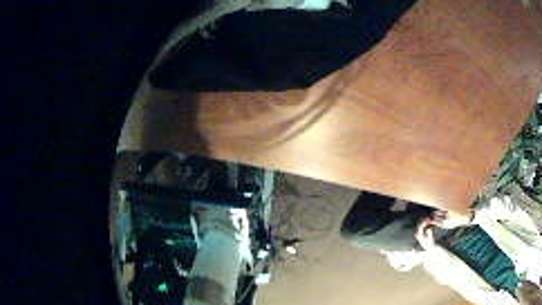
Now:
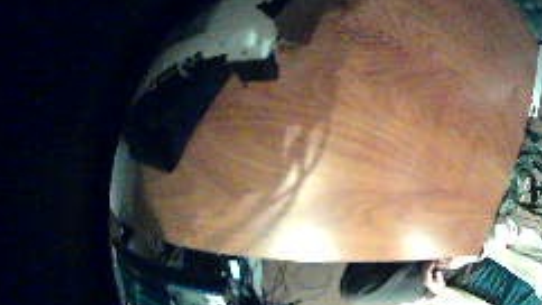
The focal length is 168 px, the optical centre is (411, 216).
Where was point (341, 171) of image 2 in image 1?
[356, 117]
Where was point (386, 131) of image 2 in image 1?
[398, 94]
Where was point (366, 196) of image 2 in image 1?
[376, 139]
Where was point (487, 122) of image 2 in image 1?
[488, 99]
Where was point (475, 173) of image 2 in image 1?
[470, 140]
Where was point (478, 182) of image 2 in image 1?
[471, 148]
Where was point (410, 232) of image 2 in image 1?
[406, 175]
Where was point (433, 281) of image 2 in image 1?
[424, 235]
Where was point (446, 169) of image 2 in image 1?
[444, 131]
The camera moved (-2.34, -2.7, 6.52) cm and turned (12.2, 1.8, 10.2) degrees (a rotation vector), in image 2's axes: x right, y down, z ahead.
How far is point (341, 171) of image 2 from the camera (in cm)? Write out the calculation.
Same point in image 1: (356, 117)
Lens distortion: too large to triangulate
Estimated depth ~ 14.9 cm
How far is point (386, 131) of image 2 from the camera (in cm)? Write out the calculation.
Same point in image 1: (398, 94)
Lens distortion: too large to triangulate
Estimated depth ~ 15.8 cm
